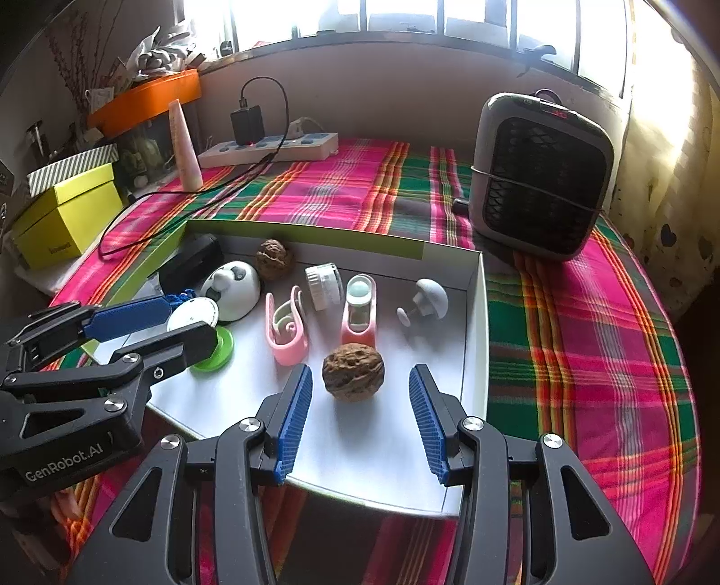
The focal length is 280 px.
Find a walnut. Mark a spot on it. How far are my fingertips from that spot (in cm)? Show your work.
Where the fingertips would meet: at (360, 377), depth ≈ 12.9 cm
Walnut: at (353, 372), depth ≈ 12.2 cm
Ahead = object depth - fingertip depth = 12.2 - 12.9 = -0.7 cm
Right of the fingertips ≈ -0.3 cm
Down from the fingertips ≈ -0.4 cm
Distance = √(ahead² + right² + down²) = √((-0.7)² + (-0.3)² + (-0.4)²) = 0.9 cm
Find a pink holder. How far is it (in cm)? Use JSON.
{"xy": [286, 336], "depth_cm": 15.0}
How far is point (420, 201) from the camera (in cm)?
27.0
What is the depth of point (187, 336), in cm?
10.5
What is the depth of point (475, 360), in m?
0.127
